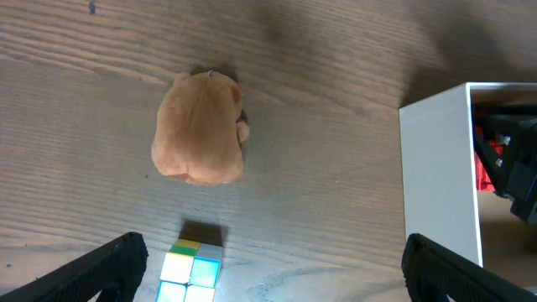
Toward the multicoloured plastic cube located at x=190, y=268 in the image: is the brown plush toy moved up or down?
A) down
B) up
A

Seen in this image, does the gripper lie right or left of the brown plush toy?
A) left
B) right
B

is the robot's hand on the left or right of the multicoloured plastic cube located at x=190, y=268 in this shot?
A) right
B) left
A

